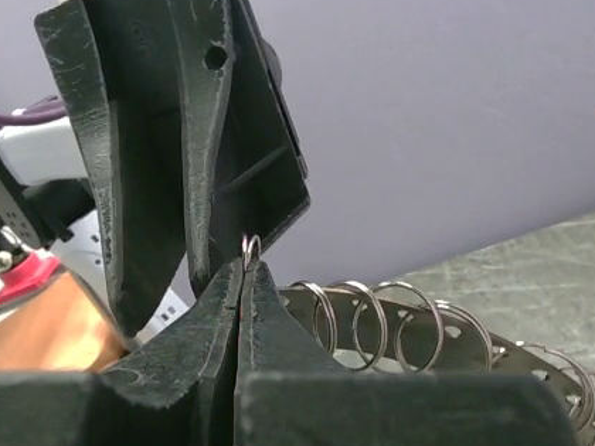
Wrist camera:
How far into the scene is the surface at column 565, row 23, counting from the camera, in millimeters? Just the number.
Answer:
687
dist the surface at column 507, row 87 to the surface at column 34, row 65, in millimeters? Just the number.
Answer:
626
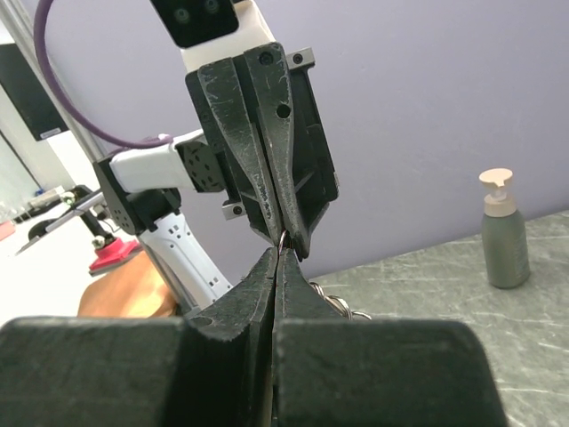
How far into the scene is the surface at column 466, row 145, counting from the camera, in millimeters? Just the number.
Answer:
733
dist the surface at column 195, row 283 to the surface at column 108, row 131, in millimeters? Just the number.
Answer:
428
